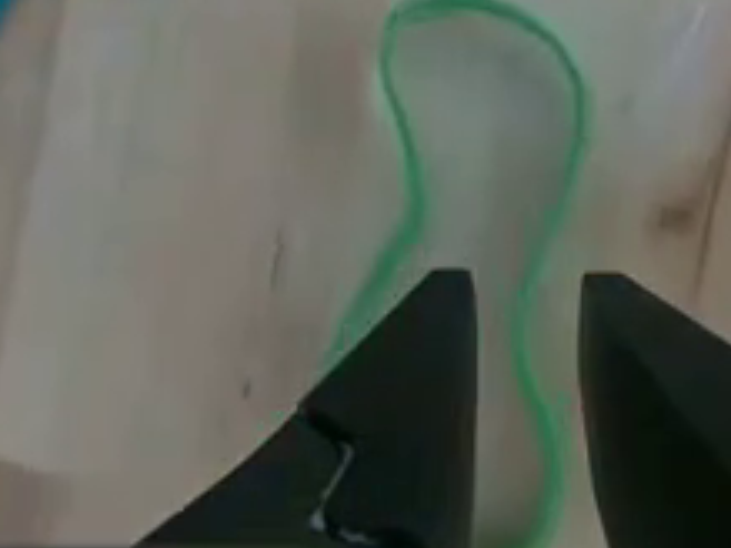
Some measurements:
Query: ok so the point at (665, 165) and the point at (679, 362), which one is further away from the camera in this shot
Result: the point at (665, 165)
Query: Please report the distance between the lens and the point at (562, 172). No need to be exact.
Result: 13 cm
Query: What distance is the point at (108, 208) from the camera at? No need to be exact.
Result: 15 cm
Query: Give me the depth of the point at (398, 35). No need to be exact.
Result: 14 cm
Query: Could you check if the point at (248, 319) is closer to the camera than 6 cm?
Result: no
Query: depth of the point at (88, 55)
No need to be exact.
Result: 15 cm
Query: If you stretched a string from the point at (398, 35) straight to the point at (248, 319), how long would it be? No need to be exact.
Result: 4 cm
